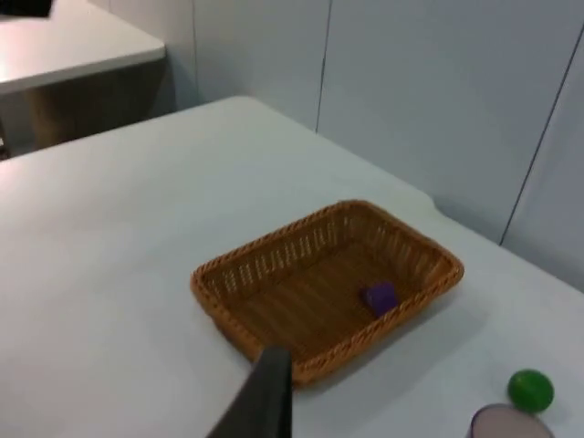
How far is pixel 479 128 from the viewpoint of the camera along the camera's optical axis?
81.7cm

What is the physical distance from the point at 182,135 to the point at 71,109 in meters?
0.501

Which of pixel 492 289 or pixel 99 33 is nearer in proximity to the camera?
pixel 492 289

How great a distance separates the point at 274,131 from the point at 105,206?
14.73 inches

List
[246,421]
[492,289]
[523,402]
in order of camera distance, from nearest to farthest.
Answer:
[246,421] < [523,402] < [492,289]

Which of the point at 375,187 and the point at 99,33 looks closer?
the point at 375,187

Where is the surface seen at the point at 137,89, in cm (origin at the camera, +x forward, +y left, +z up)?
(146.9, 40.3, 38.1)

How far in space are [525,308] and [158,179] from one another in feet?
1.886

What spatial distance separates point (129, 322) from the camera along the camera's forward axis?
2.129ft

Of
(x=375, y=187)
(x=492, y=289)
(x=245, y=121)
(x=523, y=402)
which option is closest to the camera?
(x=523, y=402)

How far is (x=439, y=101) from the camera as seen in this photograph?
2.785 ft

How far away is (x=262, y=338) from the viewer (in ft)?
2.069

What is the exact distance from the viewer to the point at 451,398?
0.597m

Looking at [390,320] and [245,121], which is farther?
[245,121]

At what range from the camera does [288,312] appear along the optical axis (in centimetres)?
66.6

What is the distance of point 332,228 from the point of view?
0.763 m

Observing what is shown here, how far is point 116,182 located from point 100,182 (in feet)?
0.076

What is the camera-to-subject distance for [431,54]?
0.828 meters

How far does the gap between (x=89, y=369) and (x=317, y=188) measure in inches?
18.38

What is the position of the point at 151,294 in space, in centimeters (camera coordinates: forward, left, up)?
(68.8, 17.2, -7.3)

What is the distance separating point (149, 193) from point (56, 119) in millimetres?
644

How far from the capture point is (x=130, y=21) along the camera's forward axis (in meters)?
1.456

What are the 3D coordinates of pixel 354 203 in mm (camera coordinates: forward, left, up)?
(769, -88, 44)
